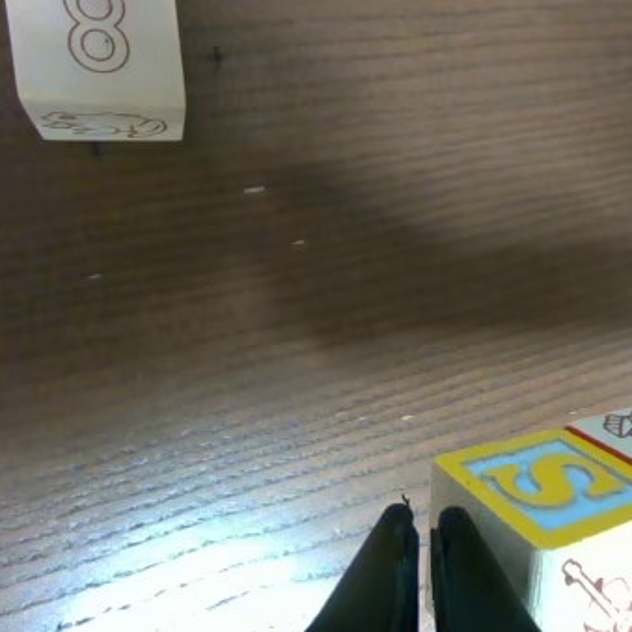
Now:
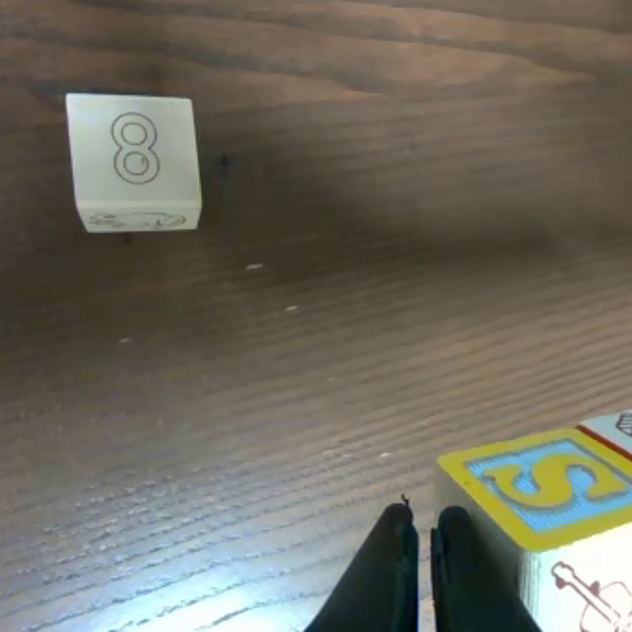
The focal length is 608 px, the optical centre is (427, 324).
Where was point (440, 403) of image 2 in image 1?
[472, 359]
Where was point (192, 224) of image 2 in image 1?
[177, 133]
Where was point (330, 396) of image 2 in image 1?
[344, 348]
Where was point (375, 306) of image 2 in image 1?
[399, 243]
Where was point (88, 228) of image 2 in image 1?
[43, 133]
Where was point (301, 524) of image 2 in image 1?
[308, 497]
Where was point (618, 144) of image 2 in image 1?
out of view
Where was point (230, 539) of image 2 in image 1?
[225, 514]
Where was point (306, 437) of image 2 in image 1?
[315, 396]
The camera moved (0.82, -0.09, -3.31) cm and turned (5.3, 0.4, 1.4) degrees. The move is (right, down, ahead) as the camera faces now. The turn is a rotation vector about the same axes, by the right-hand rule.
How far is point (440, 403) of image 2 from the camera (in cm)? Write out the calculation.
Same point in image 1: (472, 359)
Lens distortion: small
Without the rotation = (472, 359) rotated by (-5.3, -0.4, -1.4) degrees = (470, 415)
Parallax in x = 470 - 440 = 30 px
Pixels from centre = 470 - 427 = 43 px
Depth = (focal length * move right - pixels from centre * move ahead) / parallax = (608 * 0.82 - 43 * (-3.31)) / 30 = (498.56 - (-142.33)) / 30 = 640.89 / 30 = 21.4 cm
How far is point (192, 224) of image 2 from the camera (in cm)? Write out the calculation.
Same point in image 1: (177, 133)
Lens distortion: small
Without the rotation = (177, 133) rotated by (-5.3, -0.4, -1.4) degrees = (174, 199)
Parallax in y = 199 - 224 = -25 px
Pixels from centre = 199 - 324 = -125 px
Depth = (focal length * move down - pixels from centre * move ahead) / parallax = (608 * (-0.09) - (-125) * (-3.31)) / (-25) = (-54.72 - 413.75) / (-25) = -468.47 / (-25) = 18.7 cm
